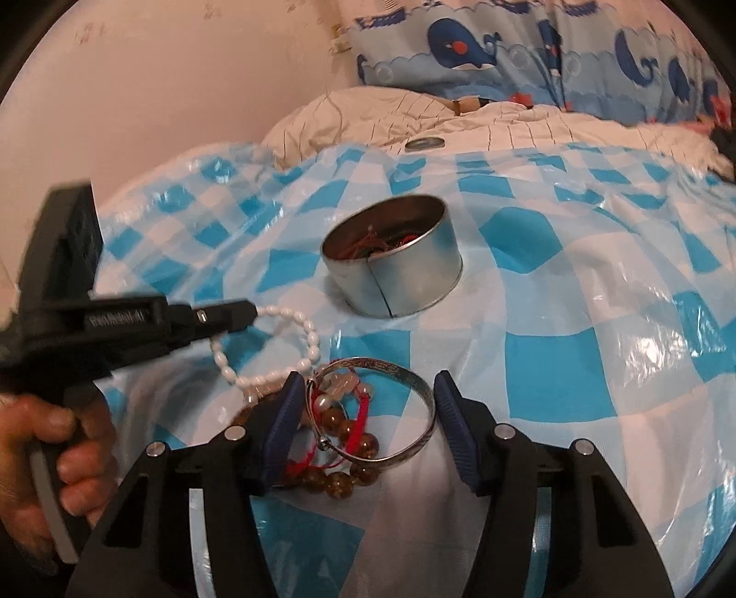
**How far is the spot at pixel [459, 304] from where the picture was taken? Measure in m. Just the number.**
0.171

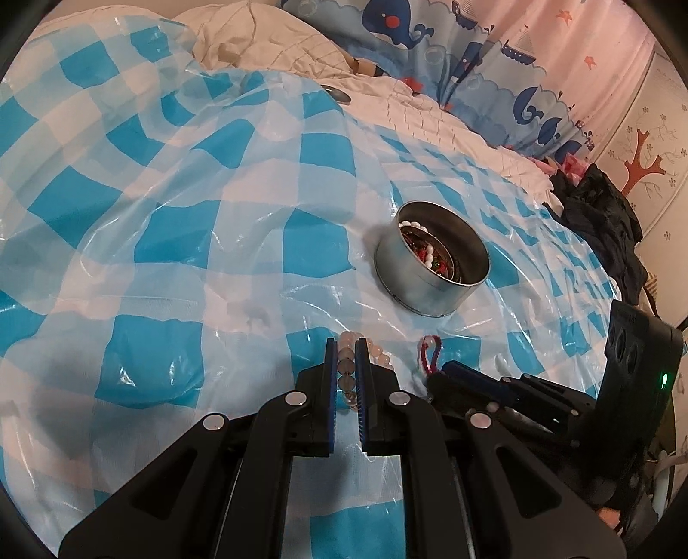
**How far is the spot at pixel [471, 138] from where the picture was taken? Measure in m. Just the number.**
0.742

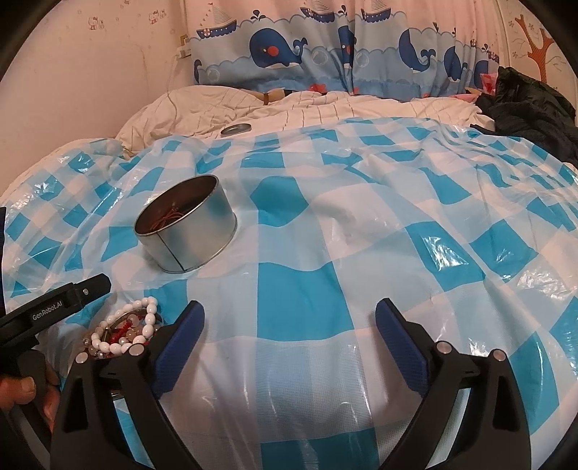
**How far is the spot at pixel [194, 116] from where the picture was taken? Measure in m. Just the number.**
0.737

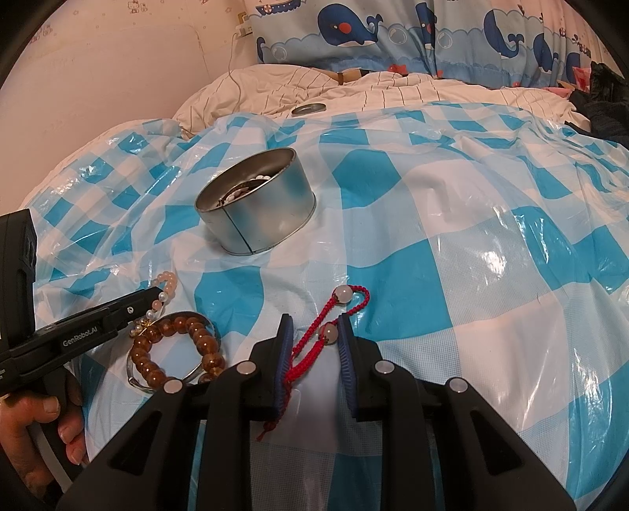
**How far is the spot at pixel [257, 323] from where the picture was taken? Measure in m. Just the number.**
0.126

